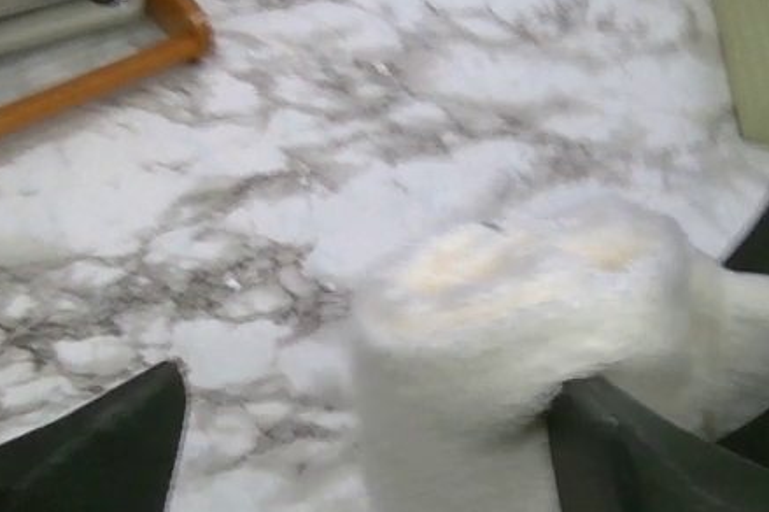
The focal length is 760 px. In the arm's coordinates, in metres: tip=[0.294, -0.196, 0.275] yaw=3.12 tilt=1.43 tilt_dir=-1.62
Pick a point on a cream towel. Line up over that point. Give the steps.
Cream towel: at (566, 291)
Where the gripper would land: (363, 377)
Offset right in the image ≈ 0.031 m
Offset up in the image ≈ 0.007 m
Image right, in the arm's axes = (cos(yaw), sin(yaw)) = (cos(3.12), sin(3.12)) = (-1.000, 0.022)
Image up, in the arm's axes = (-sin(yaw), cos(yaw)) = (-0.022, -1.000)
Move = offset right · image right + offset up · image up = 0.031 · (-1.000, 0.022) + 0.007 · (-0.022, -1.000) = (-0.031, -0.006) m
Target = tip + move = (0.294, -0.196) + (-0.031, -0.006) = (0.263, -0.202) m
Length of the move = √((-0.031)² + (-0.006)²) = 0.032 m
Lined up already (within 0.02 m)? 0.032 ≥ 0.02, so no
